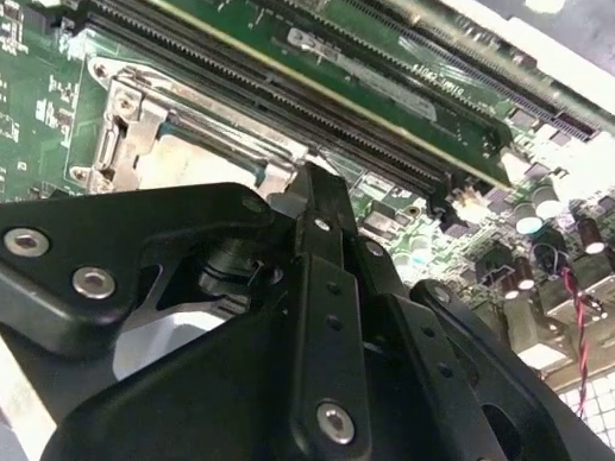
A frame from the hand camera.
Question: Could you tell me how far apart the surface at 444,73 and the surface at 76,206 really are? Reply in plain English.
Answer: The straight-line distance between the surface at 444,73 and the surface at 76,206 is 0.116m.

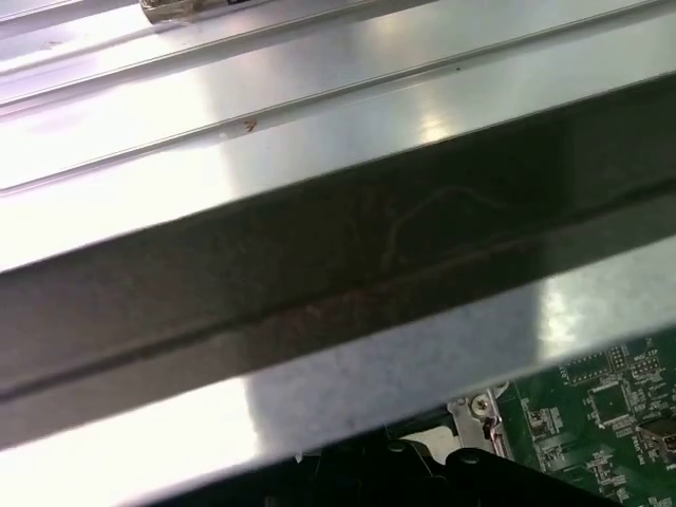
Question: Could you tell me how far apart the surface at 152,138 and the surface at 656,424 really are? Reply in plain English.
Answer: The straight-line distance between the surface at 152,138 and the surface at 656,424 is 0.267m.

